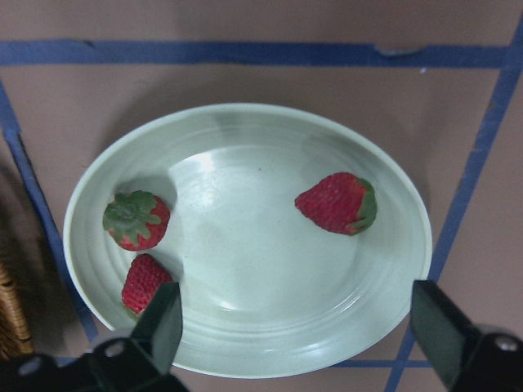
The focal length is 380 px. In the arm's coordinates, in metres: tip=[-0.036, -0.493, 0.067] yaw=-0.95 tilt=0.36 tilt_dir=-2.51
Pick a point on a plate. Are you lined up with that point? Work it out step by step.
Plate: pixel (286, 297)
Where the gripper would land: (290, 209)
Offset right in the image ≈ -0.003 m
Offset up in the image ≈ -0.071 m
Image right, in the arm's axes = (cos(yaw), sin(yaw)) = (cos(-0.95), sin(-0.95)) = (0.582, -0.813)
Image up, in the arm's axes = (-sin(yaw), cos(yaw)) = (0.813, 0.582)
Move = offset right · image right + offset up · image up = -0.003 · (0.582, -0.813) + (-0.071) · (0.813, 0.582) = (-0.059, -0.039) m
Target = tip + move = (-0.036, -0.493) + (-0.059, -0.039) = (-0.095, -0.532) m
Length of the move = √((-0.059)² + (-0.039)²) = 0.071 m
Lined up (within 0.02 m)? 0.071 ≥ 0.02, so no
